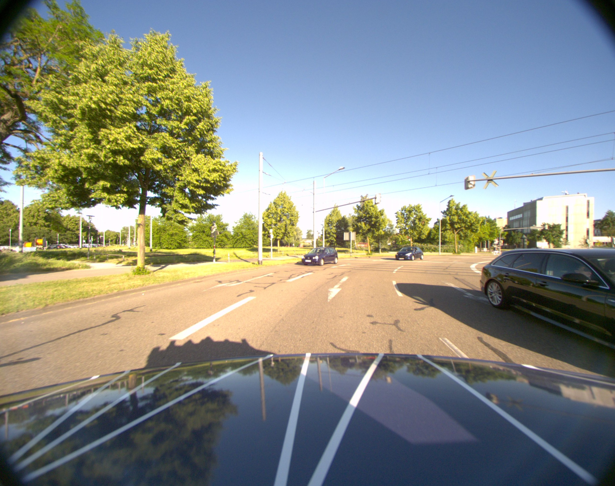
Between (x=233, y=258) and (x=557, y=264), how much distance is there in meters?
28.2

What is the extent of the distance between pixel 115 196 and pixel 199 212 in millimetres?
3619

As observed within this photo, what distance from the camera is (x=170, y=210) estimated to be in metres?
11.3

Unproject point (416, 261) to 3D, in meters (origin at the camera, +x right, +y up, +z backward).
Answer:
(11.15, -1.62, -22.25)

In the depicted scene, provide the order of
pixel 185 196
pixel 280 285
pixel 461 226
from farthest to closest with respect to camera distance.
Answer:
pixel 461 226 > pixel 185 196 > pixel 280 285

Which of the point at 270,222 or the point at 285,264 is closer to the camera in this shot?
the point at 285,264

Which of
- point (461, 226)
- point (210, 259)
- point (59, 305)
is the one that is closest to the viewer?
point (59, 305)

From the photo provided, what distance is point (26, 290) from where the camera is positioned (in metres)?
7.57

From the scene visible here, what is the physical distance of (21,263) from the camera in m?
11.6

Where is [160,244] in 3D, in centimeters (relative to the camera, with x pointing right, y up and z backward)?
(-3445, 19, -5027)

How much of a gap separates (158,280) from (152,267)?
7.96 m

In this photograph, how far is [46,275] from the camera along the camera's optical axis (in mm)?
10753

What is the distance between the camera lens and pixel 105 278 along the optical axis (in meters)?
10.3

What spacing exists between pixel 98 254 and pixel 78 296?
22.7 meters

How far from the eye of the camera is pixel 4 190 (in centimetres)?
1567

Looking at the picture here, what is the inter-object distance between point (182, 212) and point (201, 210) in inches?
64.6

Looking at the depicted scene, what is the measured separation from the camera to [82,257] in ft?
74.2

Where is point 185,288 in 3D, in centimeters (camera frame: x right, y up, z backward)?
(-501, -176, -880)

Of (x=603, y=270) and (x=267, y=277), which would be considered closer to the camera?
(x=603, y=270)

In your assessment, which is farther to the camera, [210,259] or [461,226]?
[461,226]

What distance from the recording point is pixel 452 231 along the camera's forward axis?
133 feet

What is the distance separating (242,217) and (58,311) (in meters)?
55.7

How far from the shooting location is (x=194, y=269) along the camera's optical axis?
14.3 metres
